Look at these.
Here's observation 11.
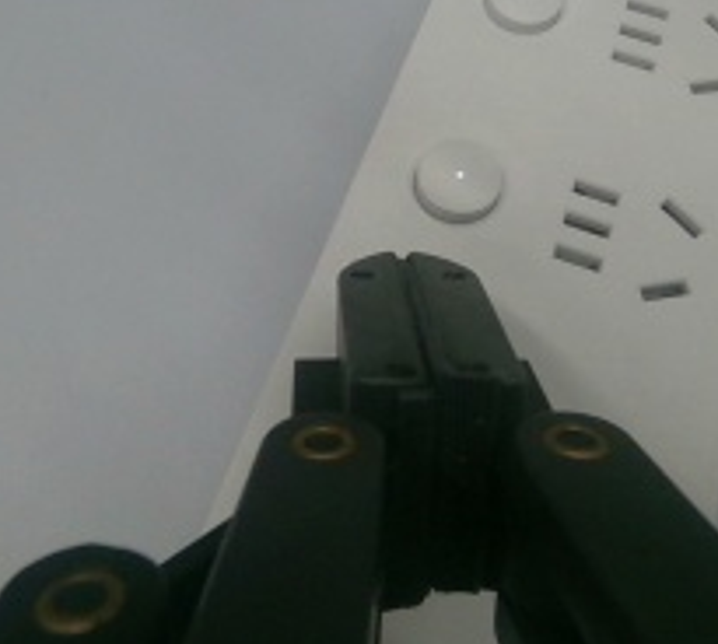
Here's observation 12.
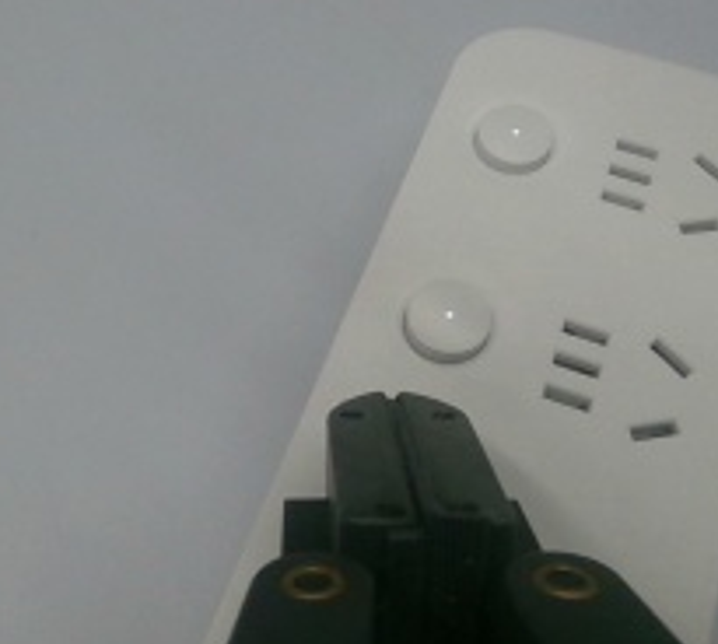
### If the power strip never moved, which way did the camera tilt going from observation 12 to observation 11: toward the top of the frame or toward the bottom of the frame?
toward the bottom of the frame

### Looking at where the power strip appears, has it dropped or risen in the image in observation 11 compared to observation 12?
risen

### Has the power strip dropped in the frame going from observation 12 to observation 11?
no

